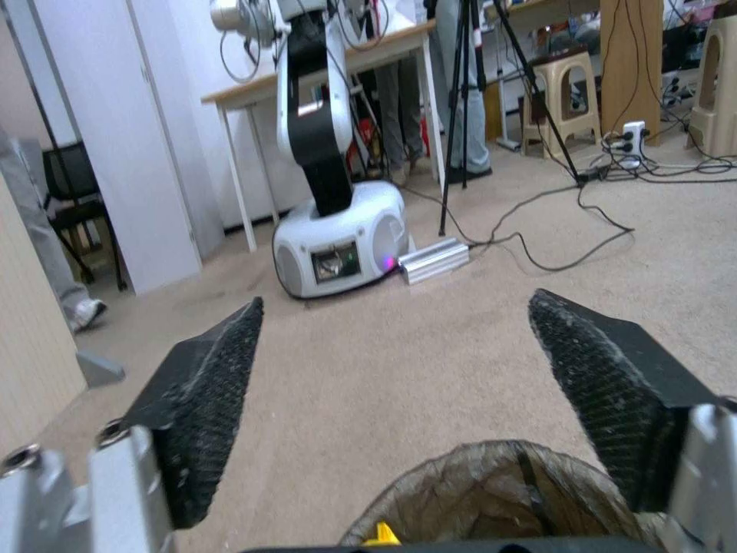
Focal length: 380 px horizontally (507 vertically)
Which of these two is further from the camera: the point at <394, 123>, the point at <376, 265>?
the point at <394, 123>
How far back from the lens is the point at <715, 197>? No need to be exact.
approx. 4 feet
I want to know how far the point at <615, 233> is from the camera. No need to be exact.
approx. 4 feet
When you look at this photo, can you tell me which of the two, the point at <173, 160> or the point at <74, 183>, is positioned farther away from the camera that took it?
the point at <74, 183>
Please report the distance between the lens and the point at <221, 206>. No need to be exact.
approx. 7 feet
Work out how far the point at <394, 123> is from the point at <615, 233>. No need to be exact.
approx. 5 feet
